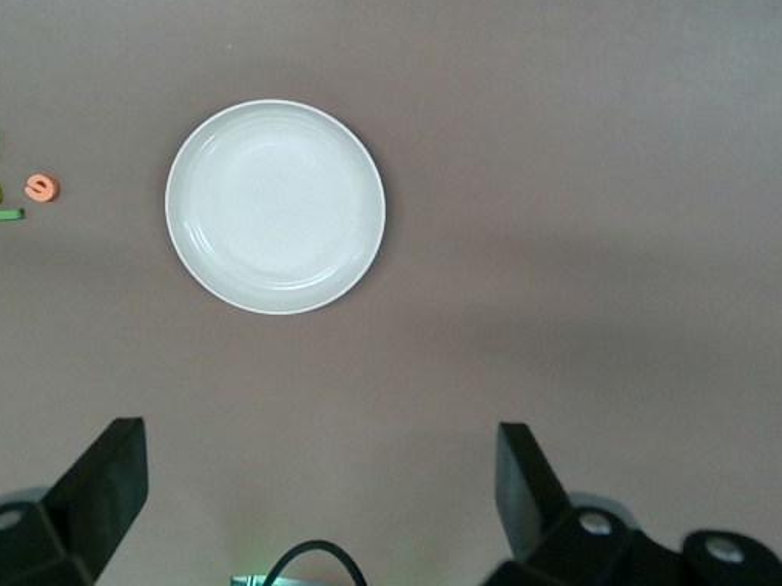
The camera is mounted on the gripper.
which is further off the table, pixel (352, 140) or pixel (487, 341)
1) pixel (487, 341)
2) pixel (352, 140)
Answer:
2
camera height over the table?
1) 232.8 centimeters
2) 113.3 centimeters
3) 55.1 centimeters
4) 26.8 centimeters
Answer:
3
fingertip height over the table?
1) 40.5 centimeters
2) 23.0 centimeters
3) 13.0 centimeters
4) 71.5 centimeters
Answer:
1
